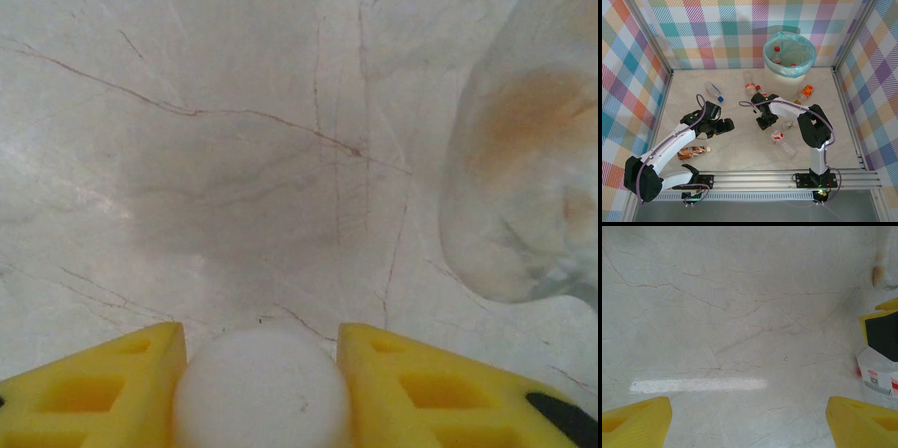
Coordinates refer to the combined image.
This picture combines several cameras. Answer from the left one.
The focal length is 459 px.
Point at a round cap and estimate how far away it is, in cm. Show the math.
Location: (261, 392)
Endpoints: (177, 388), (345, 388)
Size in pixels = 345 - 177 = 168 px
Real size: about 2.9 cm
Distance = focal length * real size / size in pixels = 459 * 2.9 / 168 = 7.9 cm
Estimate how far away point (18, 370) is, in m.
0.122
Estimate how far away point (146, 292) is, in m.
0.113
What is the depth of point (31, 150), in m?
0.098
